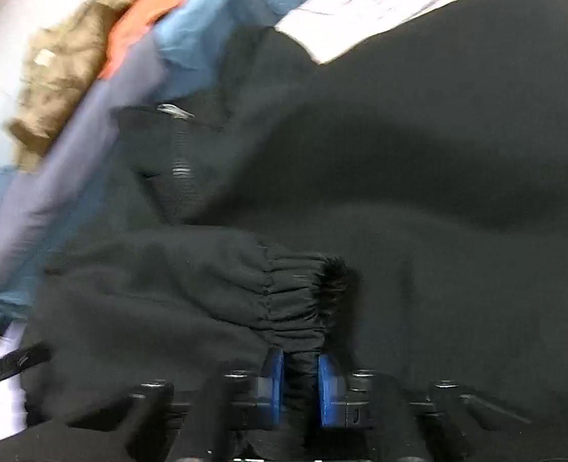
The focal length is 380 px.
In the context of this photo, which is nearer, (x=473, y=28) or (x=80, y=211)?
(x=473, y=28)

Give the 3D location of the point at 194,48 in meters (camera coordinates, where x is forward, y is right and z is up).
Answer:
(0.620, -0.161, 0.330)

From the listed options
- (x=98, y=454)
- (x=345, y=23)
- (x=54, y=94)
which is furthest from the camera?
(x=54, y=94)

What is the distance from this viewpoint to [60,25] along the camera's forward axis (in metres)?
0.858

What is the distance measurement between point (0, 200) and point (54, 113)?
777mm

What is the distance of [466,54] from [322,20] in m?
0.264

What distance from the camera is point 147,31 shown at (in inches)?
25.25

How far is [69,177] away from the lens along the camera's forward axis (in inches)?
31.10

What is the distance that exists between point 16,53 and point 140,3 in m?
0.774

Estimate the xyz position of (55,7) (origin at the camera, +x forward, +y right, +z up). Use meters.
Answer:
(1.021, -0.816, 0.827)

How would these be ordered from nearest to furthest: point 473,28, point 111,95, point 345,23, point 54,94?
point 473,28
point 345,23
point 111,95
point 54,94

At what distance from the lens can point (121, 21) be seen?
2.607 ft

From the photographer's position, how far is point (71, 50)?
2.739 ft

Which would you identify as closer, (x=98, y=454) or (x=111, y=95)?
(x=98, y=454)

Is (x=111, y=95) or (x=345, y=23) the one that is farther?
(x=111, y=95)

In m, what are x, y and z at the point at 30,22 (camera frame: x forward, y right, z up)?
(1.037, -0.938, 0.807)

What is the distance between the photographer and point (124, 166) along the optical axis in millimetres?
352

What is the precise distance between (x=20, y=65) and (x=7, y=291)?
0.886 meters

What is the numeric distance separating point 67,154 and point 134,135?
0.560 metres

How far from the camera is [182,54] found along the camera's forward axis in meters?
0.617

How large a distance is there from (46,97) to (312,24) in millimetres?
841

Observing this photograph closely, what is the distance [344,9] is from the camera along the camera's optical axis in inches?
14.05

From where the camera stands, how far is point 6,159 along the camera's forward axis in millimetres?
1505
